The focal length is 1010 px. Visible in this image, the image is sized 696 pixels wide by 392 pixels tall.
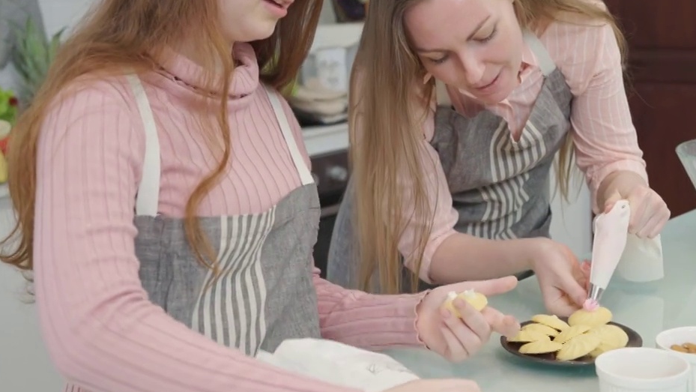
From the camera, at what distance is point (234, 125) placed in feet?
4.20

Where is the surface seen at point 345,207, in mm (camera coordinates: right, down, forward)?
(-6, 22, 1985)

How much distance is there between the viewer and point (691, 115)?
12.2 ft

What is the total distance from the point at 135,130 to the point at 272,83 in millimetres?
340

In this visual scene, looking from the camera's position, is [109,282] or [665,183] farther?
[665,183]

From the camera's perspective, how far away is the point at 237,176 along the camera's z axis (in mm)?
1236

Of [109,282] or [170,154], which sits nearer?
[109,282]

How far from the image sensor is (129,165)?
3.43 ft

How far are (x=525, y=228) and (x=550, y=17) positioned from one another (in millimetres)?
399

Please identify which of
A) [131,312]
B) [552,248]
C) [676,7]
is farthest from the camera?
[676,7]

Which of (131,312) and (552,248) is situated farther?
(552,248)

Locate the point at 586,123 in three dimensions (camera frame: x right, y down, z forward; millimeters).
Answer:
(439, -133, 1833)

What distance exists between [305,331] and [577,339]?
353 millimetres

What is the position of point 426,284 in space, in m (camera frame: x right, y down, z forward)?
(0.14, 0.16, 1.80)

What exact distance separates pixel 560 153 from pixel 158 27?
3.29 feet

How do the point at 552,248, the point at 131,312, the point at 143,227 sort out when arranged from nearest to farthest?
the point at 131,312 → the point at 143,227 → the point at 552,248

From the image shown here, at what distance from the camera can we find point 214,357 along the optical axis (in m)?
0.89

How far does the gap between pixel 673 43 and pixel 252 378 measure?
319 centimetres

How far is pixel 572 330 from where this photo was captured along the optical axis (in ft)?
3.97

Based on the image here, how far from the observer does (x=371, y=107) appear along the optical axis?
167 centimetres

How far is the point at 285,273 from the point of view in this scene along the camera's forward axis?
1.31 m

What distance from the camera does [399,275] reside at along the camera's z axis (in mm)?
1758

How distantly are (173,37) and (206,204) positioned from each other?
20 cm
